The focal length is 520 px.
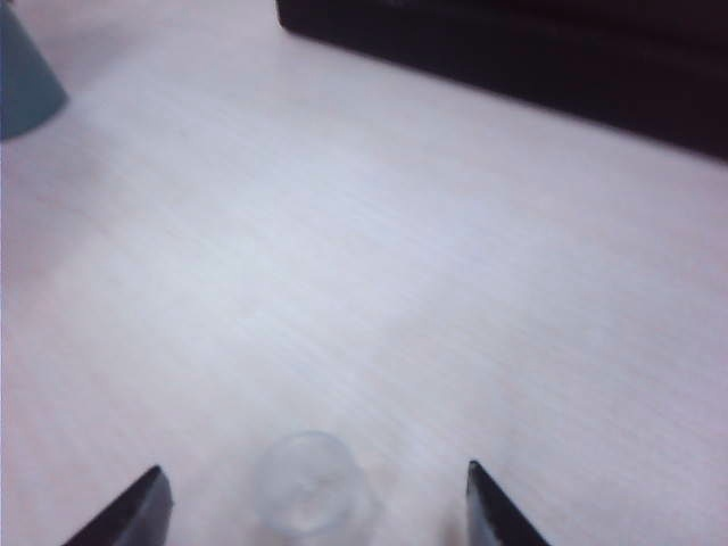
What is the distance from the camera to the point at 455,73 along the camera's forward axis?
21.7 cm

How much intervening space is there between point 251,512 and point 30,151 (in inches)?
8.16

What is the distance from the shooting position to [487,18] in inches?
7.80

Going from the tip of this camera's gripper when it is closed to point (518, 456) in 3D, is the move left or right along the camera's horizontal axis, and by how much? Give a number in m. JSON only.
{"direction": "right", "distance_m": 0.044}

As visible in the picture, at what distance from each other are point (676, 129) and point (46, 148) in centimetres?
26.0

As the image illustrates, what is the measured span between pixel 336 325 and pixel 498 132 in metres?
0.104

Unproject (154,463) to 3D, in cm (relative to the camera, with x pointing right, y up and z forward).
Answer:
(-5.6, -5.0, 13.5)

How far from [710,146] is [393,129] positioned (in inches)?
4.43

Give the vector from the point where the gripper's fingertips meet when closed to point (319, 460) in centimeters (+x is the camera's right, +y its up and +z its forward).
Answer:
(-0.4, -1.0, 3.3)

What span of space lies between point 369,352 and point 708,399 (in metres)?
0.085

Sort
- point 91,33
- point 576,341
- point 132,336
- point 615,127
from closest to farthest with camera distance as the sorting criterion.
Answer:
1. point 576,341
2. point 132,336
3. point 615,127
4. point 91,33

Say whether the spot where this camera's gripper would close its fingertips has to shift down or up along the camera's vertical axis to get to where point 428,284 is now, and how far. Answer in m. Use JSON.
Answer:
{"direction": "up", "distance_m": 0.033}

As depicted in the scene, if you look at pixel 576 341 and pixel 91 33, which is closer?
pixel 576 341

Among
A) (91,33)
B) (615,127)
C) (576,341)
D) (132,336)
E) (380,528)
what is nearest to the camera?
(380,528)

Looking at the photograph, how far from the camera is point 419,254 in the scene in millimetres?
168

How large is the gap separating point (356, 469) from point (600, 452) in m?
0.058

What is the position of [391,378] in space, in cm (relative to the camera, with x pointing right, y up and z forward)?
(0.6, -2.9, 14.1)

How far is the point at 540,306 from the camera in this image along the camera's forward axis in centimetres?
14.9

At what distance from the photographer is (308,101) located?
0.235m

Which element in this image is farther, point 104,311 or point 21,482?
point 104,311

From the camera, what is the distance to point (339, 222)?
183 millimetres

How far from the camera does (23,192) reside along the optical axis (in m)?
0.220

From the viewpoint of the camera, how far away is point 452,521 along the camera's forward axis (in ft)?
0.381

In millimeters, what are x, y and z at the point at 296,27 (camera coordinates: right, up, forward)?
(-37, 122, 260)

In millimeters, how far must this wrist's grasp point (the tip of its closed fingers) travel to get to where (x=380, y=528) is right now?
32

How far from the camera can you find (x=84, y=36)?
0.315m

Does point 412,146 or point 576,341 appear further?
point 412,146
